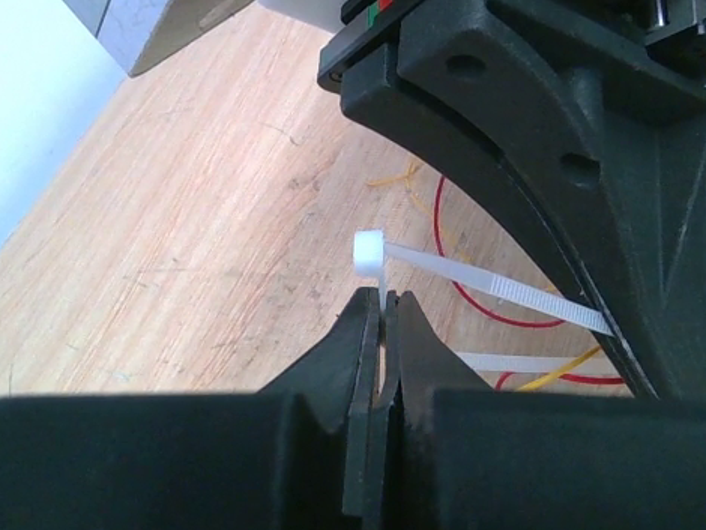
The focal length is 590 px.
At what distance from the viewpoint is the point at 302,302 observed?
12.99 inches

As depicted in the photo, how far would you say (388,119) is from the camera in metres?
0.129

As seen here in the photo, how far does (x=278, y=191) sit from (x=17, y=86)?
399 mm

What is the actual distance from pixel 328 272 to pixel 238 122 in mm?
200

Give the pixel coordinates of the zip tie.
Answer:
[485,284]

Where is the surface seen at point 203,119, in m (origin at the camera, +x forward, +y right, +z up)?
(0.505, -0.128, 0.125)

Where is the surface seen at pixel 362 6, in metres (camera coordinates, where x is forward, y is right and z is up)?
(0.125, 0.002, 0.056)

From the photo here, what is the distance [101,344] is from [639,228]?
0.372 m

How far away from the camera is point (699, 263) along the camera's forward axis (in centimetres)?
14.2

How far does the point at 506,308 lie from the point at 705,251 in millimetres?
120

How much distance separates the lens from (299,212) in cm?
37.3

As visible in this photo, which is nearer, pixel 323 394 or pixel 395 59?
pixel 323 394

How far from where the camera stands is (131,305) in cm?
41.6

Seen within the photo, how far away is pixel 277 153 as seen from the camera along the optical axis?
0.420 metres

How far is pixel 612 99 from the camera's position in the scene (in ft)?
0.408

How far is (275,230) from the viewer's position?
37.5 centimetres
